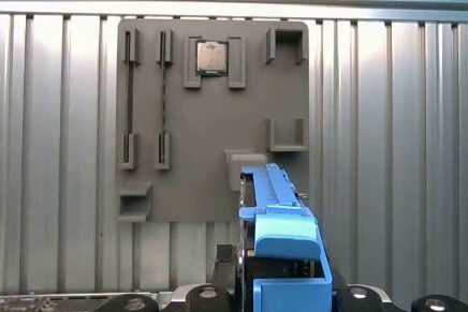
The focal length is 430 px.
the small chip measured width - 3.2 centimeters.
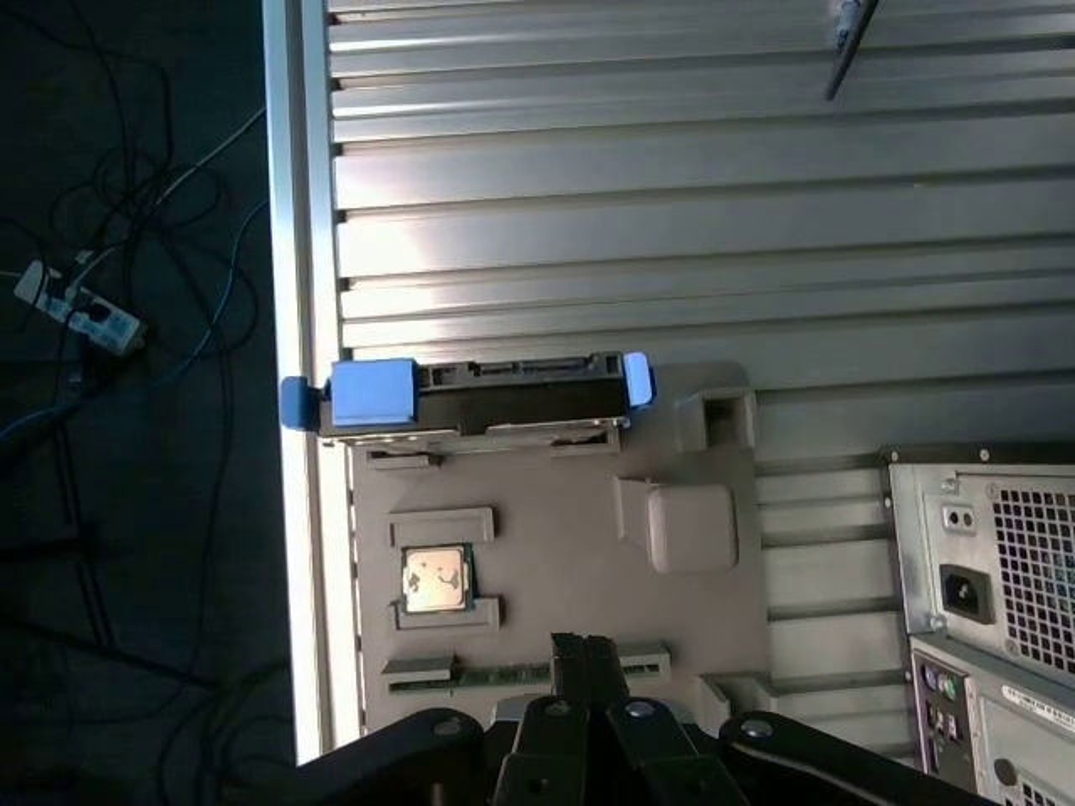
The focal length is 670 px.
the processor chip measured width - 3.5 centimeters.
